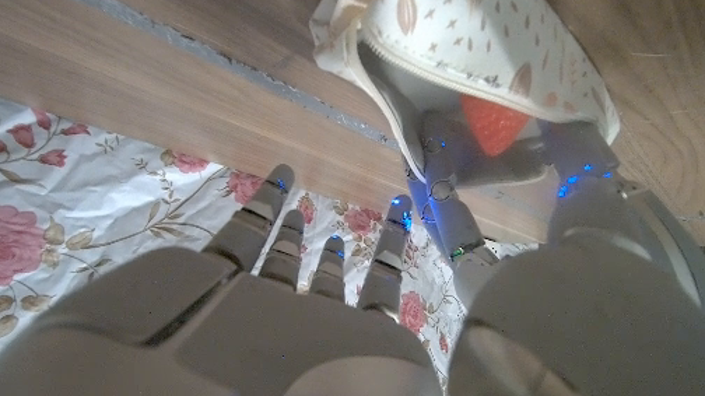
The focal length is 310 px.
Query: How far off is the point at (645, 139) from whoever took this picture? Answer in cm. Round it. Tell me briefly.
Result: Looks like 23 centimeters.
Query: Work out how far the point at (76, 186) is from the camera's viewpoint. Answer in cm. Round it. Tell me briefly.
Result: Around 37 centimeters.
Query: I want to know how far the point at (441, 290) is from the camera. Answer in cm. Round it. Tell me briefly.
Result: I'd say 70 centimeters.
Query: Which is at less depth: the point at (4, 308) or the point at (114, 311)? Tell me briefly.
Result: The closer one is the point at (114, 311).
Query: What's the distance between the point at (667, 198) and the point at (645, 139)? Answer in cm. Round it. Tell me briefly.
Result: Best guess: 17 centimeters.
